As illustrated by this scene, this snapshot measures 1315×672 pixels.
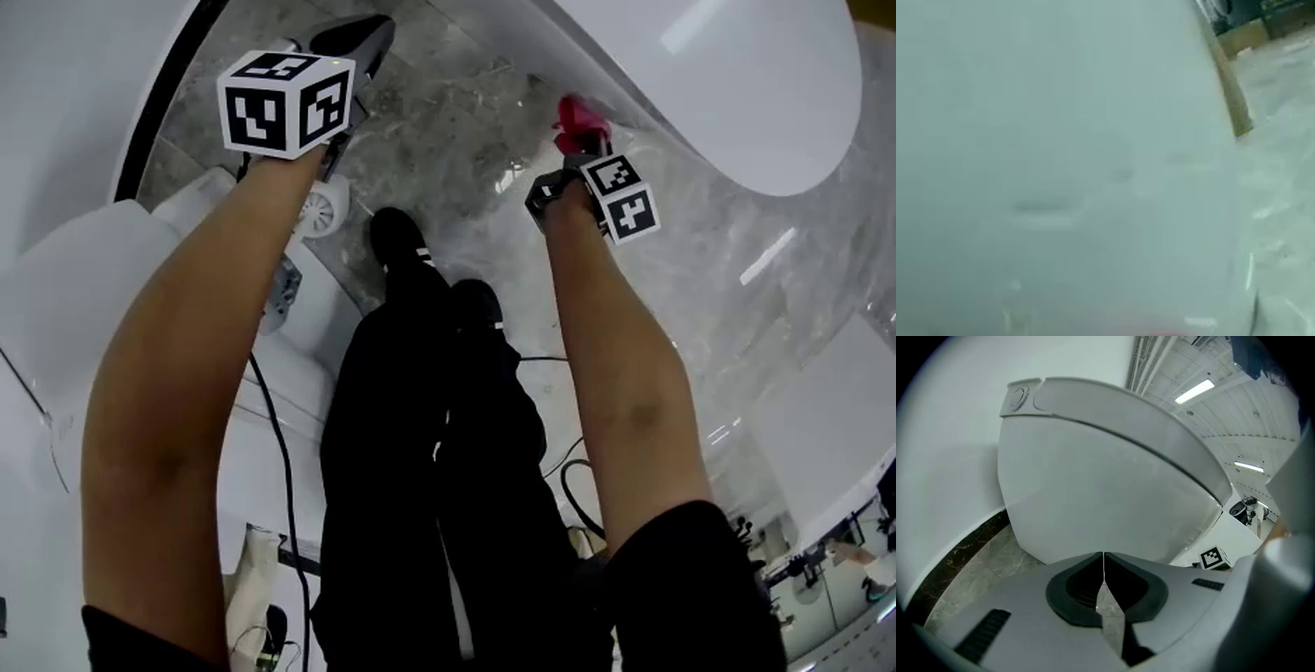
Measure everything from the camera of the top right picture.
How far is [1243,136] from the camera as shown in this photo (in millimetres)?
618

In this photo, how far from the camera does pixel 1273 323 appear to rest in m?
0.18

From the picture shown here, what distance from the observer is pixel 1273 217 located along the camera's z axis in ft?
0.99

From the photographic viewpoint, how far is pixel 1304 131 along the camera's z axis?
1.418ft

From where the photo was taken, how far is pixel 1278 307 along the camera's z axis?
0.614 ft

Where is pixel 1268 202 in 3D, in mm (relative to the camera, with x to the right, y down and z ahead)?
(255, 44, 336)

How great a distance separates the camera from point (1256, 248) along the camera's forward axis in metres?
0.28

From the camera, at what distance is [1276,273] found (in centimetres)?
22.3

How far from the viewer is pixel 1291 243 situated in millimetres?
240

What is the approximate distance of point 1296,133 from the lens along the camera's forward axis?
450 mm
